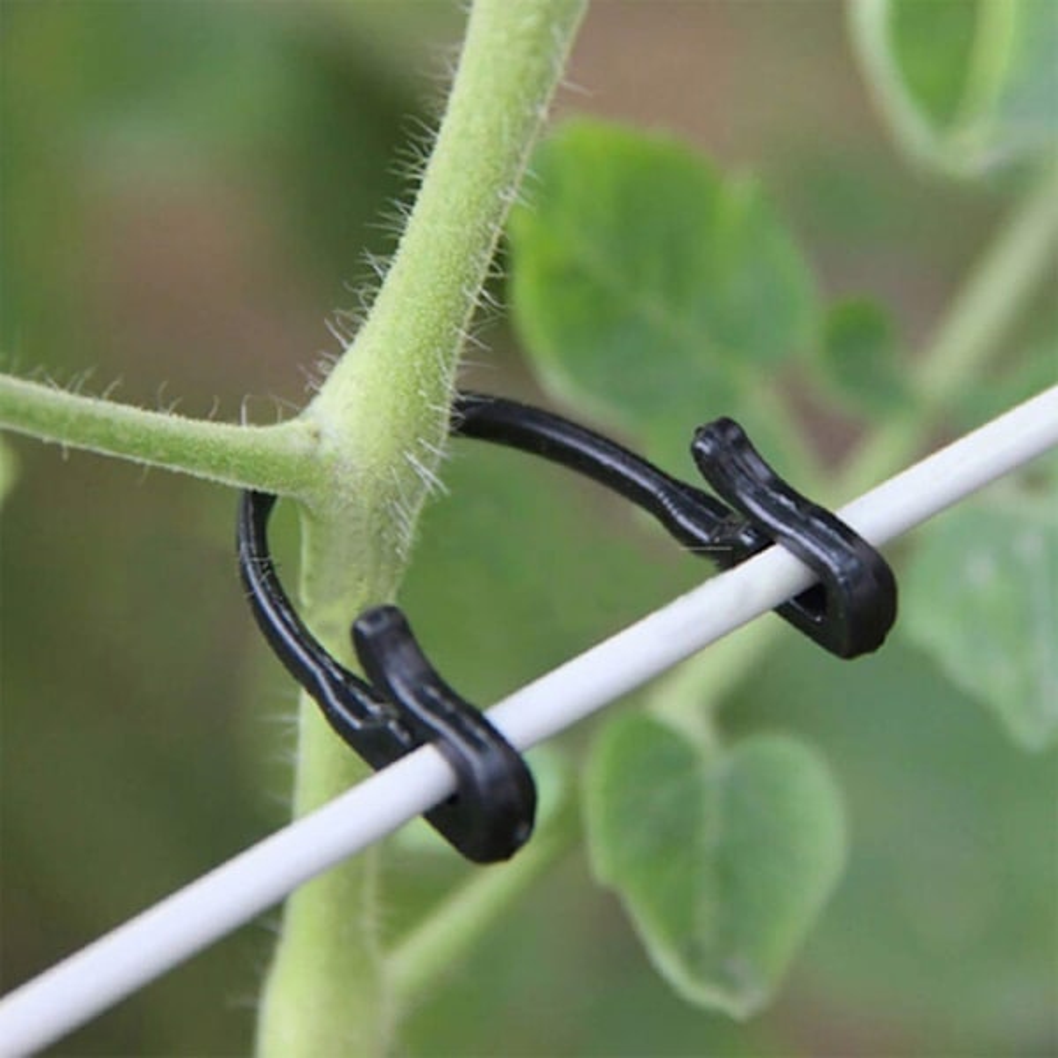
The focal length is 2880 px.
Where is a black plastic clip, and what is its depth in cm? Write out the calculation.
Pixel: (678, 505)
Edge pixels: (312, 695), (831, 515)
Apparent size = √((831 − 312)² + (695 − 515)²) = 549 px
Real size ≈ 3.0 cm
Distance = focal length × real size ÷ apparent size = 2880 × 3.0 ÷ 549 = 15.7 cm
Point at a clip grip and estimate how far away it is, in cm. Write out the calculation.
Pixel: (394, 704)
Edge pixels: (238, 514), (528, 838)
Apparent size = √((528 − 238)² + (838 − 514)²) = 435 px
Real size ≈ 2.3 cm
Distance = focal length × real size ÷ apparent size = 2880 × 2.3 ÷ 435 = 15.2 cm
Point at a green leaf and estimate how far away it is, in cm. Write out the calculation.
Pixel: (655, 284)
Edge pixels: (542, 147), (771, 425)
Apparent size = √((771 − 542)² + (425 − 147)²) = 360 px
Real size ≈ 3.0 cm
Distance = focal length × real size ÷ apparent size = 2880 × 3.0 ÷ 360 = 24.0 cm
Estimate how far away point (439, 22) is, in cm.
31.8
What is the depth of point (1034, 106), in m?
0.22
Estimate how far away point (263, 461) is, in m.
0.16
